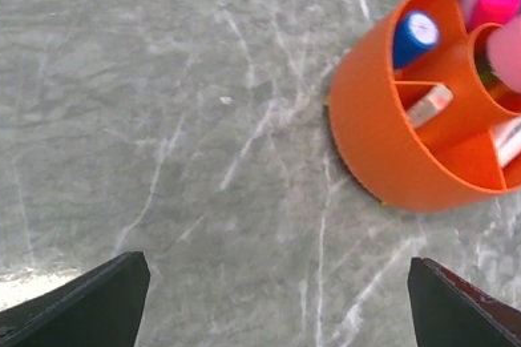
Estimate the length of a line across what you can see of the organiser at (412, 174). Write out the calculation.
Actual size ≈ 12.7 cm
Edge pixels: (376, 26), (484, 198)
Size in the image = √((484 − 376)² + (198 − 26)²) = 203 px
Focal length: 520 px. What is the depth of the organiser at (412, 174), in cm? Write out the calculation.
Distance = focal length × actual size / size in the image = 520 × 12.7 / 203 = 32.5 cm
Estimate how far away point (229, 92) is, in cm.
37.5
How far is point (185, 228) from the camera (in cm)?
33.9
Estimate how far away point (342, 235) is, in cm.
38.5
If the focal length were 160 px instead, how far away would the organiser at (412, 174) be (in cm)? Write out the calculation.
Distance = focal length × actual size / size in the image = 160 × 12.7 / 203 = 10.0 cm
